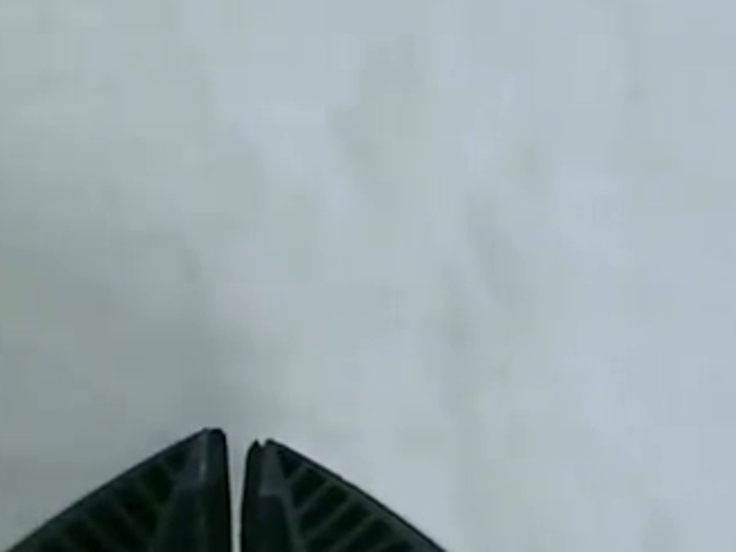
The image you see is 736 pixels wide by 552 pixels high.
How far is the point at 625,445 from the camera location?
0.13m

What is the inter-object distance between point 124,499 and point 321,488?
2.2 centimetres

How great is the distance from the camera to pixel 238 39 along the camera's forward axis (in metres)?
0.11

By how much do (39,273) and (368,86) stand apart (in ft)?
0.15

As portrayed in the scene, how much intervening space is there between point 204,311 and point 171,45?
3.1 cm

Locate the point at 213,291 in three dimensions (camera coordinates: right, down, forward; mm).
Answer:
(-19, 2, 120)

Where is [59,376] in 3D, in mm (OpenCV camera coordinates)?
(-38, 12, 122)

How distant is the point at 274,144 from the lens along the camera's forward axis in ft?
0.38

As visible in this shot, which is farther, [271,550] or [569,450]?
[569,450]

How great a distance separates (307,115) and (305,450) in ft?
0.14

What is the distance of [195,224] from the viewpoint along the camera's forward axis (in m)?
0.12

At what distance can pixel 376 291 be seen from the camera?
121 millimetres

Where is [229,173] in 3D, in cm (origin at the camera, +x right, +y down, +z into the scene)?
(-1.6, -1.2, 11.7)

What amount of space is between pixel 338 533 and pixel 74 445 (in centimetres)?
4.0

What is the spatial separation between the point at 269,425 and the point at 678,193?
56mm

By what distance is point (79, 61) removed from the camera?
0.11 meters

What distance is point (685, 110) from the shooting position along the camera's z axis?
11.8 cm

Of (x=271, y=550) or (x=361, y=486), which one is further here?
(x=361, y=486)

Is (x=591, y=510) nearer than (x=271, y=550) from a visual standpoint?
No

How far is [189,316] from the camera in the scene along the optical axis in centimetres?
12.1

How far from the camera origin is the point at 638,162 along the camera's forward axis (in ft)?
0.39
